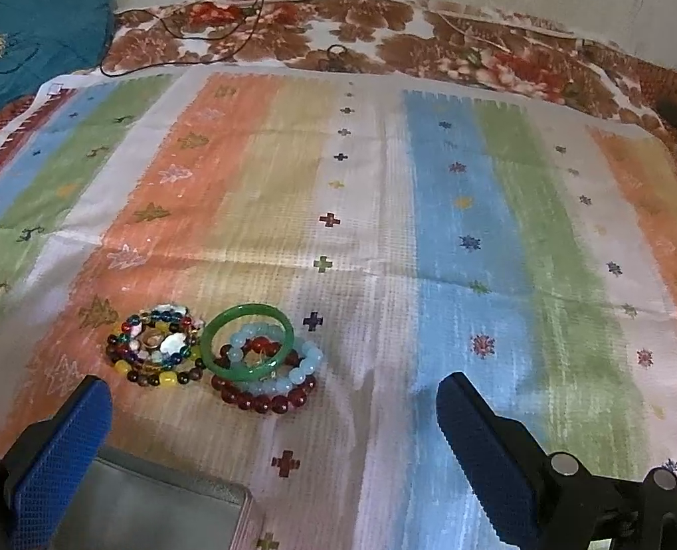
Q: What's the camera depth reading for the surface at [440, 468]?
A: ~254 millimeters
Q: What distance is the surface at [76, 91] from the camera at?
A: ~615 millimeters
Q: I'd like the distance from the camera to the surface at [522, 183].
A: ~468 millimeters
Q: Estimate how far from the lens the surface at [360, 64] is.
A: ~660 millimeters
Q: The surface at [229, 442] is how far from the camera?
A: ~263 millimeters
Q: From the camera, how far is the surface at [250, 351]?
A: ~309 millimeters
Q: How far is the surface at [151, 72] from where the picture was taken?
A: ~635 millimeters
